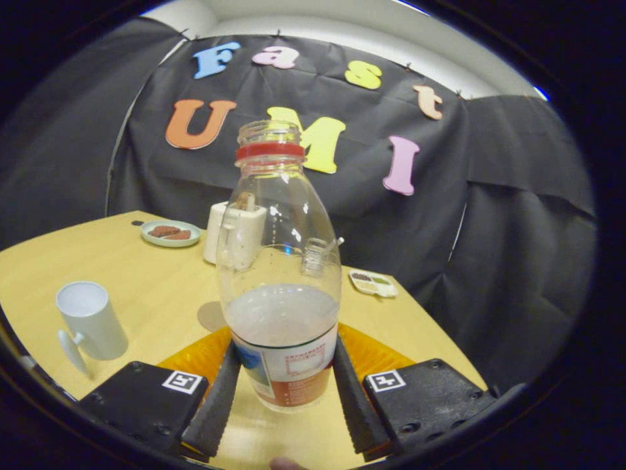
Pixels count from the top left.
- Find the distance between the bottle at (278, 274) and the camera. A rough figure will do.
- roughly 9 centimeters
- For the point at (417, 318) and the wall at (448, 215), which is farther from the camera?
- the wall at (448, 215)
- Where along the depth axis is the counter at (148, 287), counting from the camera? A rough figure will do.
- roughly 31 centimeters
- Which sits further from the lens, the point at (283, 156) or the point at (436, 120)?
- the point at (436, 120)
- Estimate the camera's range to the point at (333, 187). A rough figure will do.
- roughly 83 centimeters
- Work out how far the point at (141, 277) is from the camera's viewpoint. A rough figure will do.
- roughly 33 centimeters
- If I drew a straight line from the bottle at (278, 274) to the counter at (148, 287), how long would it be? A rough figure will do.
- roughly 38 centimeters
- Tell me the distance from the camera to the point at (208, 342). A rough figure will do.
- roughly 10 centimeters
